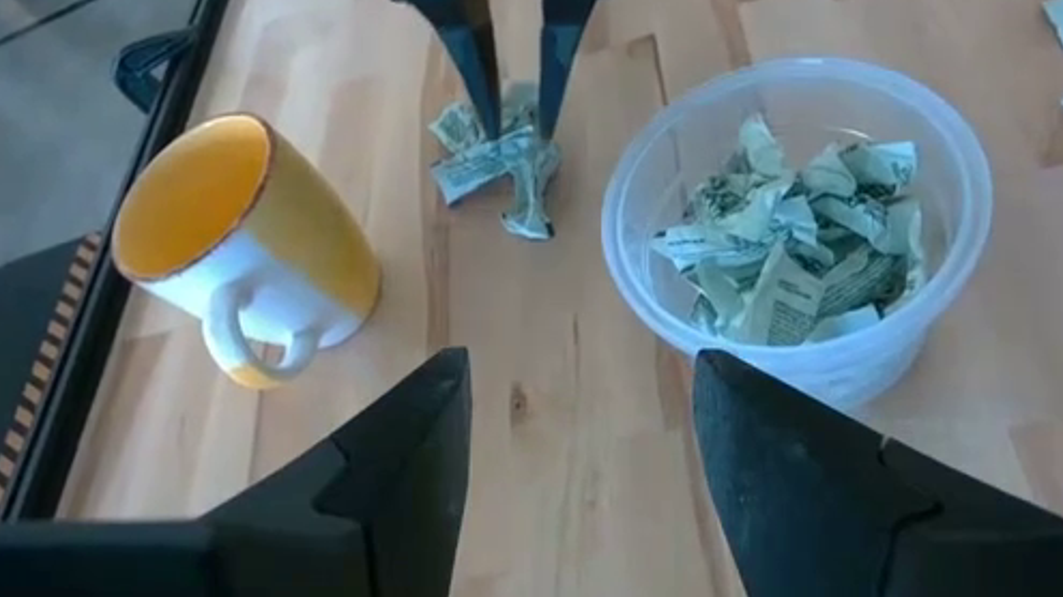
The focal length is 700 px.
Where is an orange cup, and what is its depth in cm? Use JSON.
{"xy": [237, 241], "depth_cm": 27.0}
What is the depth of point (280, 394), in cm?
35.3
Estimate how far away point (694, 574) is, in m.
0.236
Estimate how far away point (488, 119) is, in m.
0.314
